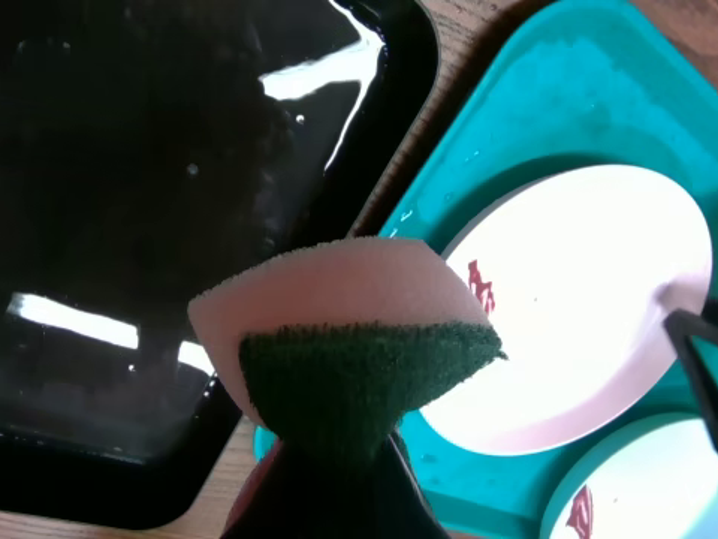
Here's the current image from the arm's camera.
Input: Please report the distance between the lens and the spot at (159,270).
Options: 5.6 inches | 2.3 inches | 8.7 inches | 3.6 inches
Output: 8.7 inches
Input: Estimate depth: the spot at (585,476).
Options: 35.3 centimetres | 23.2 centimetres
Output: 35.3 centimetres
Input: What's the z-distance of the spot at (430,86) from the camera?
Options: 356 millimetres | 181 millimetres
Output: 181 millimetres
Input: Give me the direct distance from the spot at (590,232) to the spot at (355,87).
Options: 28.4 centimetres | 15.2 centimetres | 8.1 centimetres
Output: 15.2 centimetres
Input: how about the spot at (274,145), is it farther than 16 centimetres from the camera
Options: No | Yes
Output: Yes
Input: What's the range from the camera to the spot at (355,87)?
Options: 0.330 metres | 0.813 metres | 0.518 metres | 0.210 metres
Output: 0.210 metres
